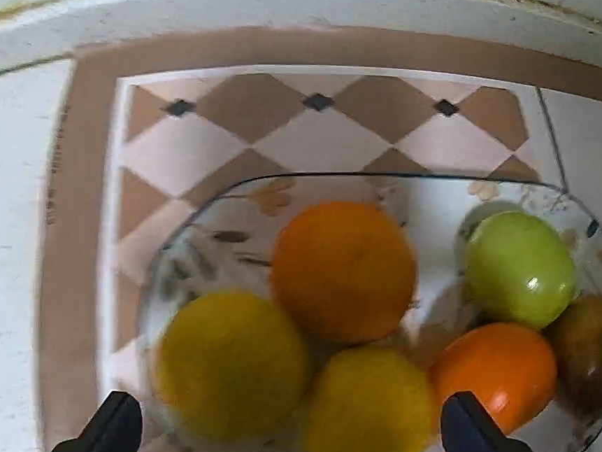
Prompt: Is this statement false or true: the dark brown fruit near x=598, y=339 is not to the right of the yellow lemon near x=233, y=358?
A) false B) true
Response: A

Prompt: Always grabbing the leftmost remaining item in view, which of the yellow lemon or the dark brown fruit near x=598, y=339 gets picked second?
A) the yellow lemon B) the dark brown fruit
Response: B

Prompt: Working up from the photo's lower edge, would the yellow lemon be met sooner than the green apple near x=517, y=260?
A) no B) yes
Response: B

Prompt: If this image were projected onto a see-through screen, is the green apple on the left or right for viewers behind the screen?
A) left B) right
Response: A

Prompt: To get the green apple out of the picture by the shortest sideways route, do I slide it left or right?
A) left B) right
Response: B

